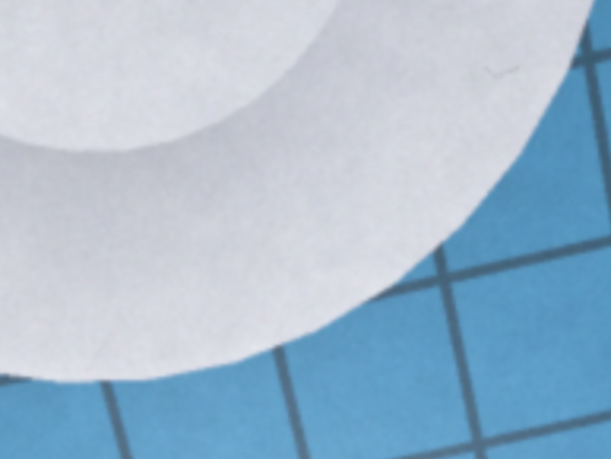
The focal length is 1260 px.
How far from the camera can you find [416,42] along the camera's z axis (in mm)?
178

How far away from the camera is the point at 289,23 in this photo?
184 mm

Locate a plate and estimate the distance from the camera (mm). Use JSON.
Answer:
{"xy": [74, 42], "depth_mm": 184}

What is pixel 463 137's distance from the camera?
0.176 meters

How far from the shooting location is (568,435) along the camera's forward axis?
0.197 metres

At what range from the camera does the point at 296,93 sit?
0.602 feet

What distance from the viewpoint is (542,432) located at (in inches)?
7.75

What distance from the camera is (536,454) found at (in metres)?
0.197
